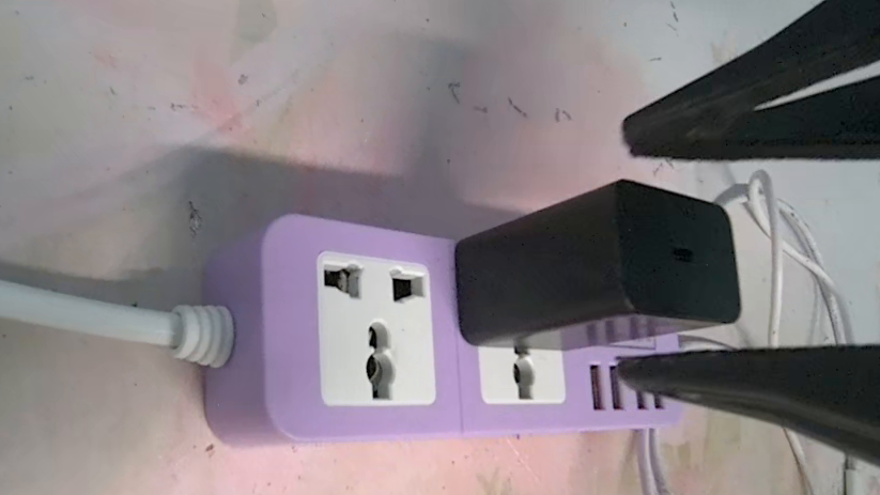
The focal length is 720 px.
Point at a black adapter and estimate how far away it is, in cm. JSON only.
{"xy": [605, 268], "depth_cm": 15.2}
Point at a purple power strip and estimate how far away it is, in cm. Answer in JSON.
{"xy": [263, 398], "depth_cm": 15.2}
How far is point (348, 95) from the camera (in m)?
0.211
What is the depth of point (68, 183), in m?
0.161
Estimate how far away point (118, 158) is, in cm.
16.8
